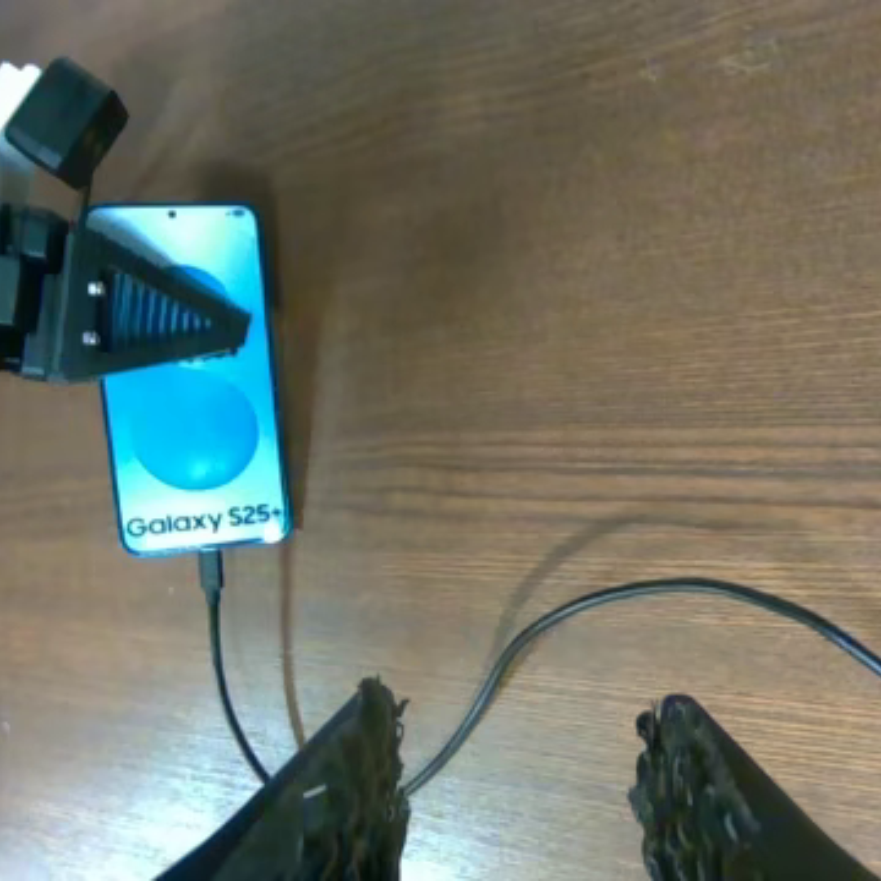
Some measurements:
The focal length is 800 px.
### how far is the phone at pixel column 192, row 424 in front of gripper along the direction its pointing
Approximately 10.3 inches

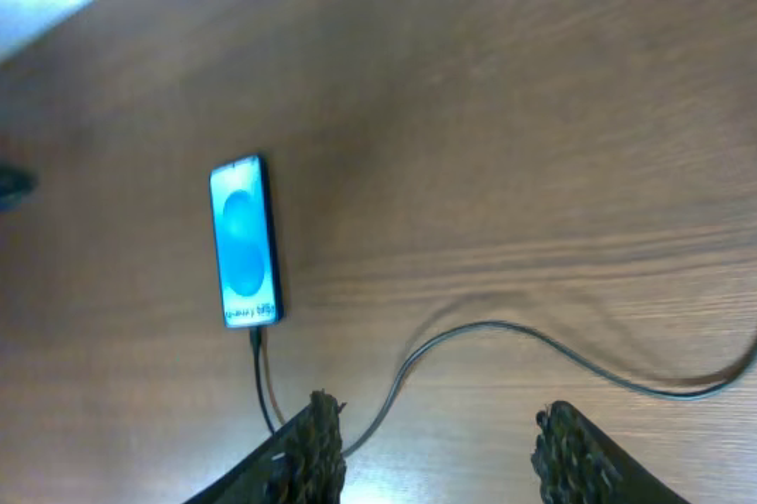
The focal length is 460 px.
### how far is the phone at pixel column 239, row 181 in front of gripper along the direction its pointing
Approximately 14.0 inches

